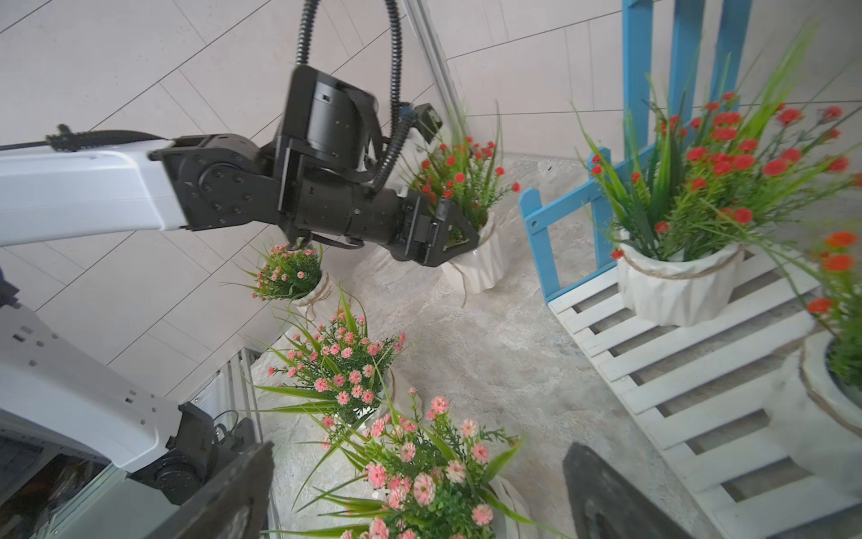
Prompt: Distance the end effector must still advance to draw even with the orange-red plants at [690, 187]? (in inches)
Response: around 6.2 in

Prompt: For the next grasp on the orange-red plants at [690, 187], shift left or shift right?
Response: right

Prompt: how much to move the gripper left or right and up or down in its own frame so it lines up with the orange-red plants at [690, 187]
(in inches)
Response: 7.5 in to the right / 1.9 in up

